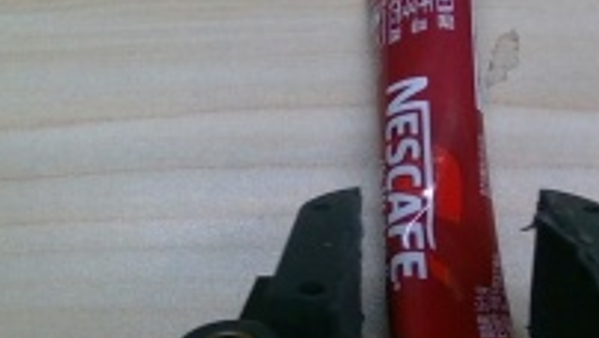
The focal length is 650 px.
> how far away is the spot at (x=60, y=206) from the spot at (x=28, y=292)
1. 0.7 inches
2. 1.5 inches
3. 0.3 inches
1
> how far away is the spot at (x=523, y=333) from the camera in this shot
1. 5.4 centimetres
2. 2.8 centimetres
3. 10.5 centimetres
3
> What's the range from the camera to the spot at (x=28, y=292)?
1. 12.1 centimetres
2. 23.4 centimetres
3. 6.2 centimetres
1
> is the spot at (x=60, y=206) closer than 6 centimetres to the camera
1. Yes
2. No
2
